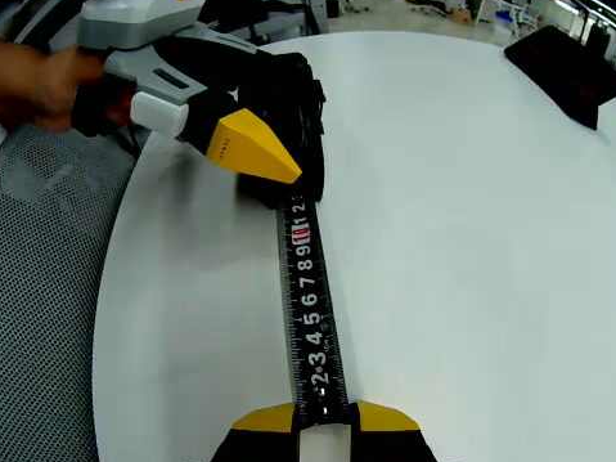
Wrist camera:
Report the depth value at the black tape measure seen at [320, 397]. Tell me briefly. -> Close to 4.1 in.
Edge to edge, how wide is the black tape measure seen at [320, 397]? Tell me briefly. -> About 0.8 in across.
